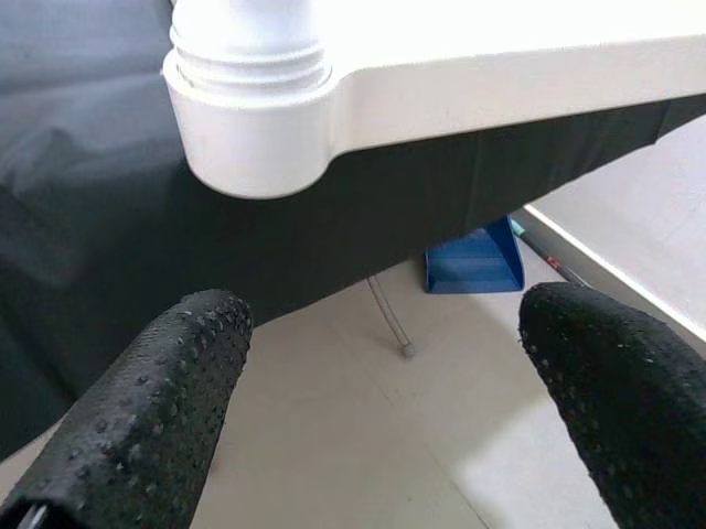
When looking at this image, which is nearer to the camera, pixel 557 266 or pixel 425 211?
pixel 425 211

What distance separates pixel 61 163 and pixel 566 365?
201 millimetres

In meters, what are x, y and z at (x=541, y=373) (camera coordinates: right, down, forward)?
(0.038, 0.023, 0.094)

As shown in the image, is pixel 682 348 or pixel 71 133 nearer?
pixel 682 348

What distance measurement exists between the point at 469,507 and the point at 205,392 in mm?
861

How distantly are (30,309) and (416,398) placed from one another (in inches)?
31.09

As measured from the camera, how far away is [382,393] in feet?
2.933

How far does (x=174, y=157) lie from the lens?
0.203 meters

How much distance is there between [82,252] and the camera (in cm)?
19.5

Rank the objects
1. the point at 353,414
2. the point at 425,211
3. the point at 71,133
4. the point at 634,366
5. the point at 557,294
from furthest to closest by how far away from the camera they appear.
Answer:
1. the point at 353,414
2. the point at 425,211
3. the point at 71,133
4. the point at 557,294
5. the point at 634,366

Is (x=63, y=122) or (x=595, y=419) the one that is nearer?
(x=595, y=419)

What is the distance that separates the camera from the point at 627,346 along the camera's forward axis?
0.070 m

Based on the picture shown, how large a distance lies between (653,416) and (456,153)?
9.41 inches

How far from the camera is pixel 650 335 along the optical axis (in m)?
0.071

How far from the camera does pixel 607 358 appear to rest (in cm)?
7.2

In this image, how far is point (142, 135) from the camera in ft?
0.671

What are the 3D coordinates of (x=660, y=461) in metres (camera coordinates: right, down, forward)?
(0.041, 0.027, 0.061)

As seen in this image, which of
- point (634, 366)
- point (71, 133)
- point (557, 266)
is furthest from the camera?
point (557, 266)

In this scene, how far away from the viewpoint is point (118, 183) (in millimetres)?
195

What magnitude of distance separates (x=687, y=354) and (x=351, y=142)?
0.561 ft

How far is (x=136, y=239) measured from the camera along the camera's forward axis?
204 mm

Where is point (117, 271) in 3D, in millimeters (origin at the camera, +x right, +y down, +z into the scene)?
(-109, 4, 206)

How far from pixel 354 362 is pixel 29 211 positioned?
79.3 centimetres
